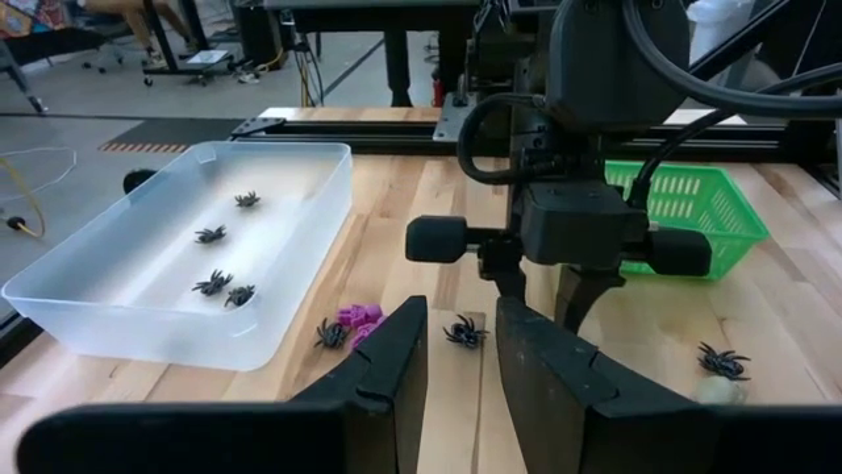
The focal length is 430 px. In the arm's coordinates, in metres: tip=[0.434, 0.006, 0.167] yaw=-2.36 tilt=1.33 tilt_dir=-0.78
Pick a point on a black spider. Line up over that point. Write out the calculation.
Black spider: pixel (717, 362)
Where the gripper would land: below the picture
Error right in the picture ≈ 0.183 m
Error up in the picture ≈ 0.112 m
Picture right, in the arm's axes = (cos(yaw), sin(yaw)) = (cos(-2.36), sin(-2.36)) = (-0.710, -0.704)
Picture up, in the arm's axes = (-sin(yaw), cos(yaw)) = (0.704, -0.710)
Move = error right × picture right + error up × picture up = 0.183 × (-0.710, -0.704) + 0.112 × (0.704, -0.710) = (-0.051, -0.208) m
Goal = tip + move = (0.434, 0.006) + (-0.051, -0.208) = (0.383, -0.202) m
Length of the move = √((-0.051)² + (-0.208)²) = 0.214 m
Lined up before the move (within 0.02 m)? 0.214 ≥ 0.02, so no
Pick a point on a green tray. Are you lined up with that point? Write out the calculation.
Green tray: pixel (697, 199)
Where the gripper would land: below the picture
Error right in the picture ≈ 0.249 m
Error up in the picture ≈ 0.281 m
Picture right, in the arm's axes = (cos(yaw), sin(yaw)) = (cos(-2.36), sin(-2.36)) = (-0.710, -0.704)
Picture up, in the arm's axes = (-sin(yaw), cos(yaw)) = (0.704, -0.710)
Move = error right × picture right + error up × picture up = 0.249 × (-0.710, -0.704) + 0.281 × (0.704, -0.710) = (0.021, -0.375) m
Goal = tip + move = (0.434, 0.006) + (0.021, -0.375) = (0.455, -0.369) m
Length of the move = √(0.021² + (-0.375)²) = 0.376 m
Lined up (within 0.02 m)? 0.376 ≥ 0.02, so no
